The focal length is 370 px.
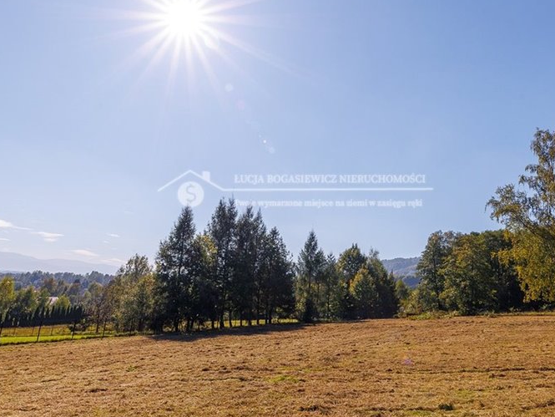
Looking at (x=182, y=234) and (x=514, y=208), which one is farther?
(x=182, y=234)

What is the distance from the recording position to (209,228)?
5819 centimetres

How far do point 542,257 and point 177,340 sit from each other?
3549cm

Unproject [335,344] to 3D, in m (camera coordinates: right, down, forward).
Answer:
(4.27, 9.74, 26.88)

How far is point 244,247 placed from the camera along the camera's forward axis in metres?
58.9

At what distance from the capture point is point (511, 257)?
36.8 m

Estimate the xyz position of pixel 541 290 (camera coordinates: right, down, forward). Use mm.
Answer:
(25762, 8026, 35247)

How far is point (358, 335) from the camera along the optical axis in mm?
33297

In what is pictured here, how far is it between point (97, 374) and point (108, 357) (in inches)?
300

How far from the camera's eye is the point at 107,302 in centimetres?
6913

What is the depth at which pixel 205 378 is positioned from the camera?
16.6 meters

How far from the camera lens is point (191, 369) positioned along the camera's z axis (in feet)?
62.6

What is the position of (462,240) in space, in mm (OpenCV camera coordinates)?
(35517, 6164, 69502)

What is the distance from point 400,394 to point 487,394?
8.51 feet

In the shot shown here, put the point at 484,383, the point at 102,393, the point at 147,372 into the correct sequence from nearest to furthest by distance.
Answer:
the point at 484,383, the point at 102,393, the point at 147,372

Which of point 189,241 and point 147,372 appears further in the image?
point 189,241

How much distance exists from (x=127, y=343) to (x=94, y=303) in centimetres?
4574

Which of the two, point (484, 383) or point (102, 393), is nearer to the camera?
point (484, 383)

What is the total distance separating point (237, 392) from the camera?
13.7m

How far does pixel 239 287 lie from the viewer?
2168 inches

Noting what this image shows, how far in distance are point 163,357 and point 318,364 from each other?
11.6 metres

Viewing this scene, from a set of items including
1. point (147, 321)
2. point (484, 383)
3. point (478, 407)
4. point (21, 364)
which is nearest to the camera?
point (478, 407)

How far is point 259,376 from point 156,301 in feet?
116
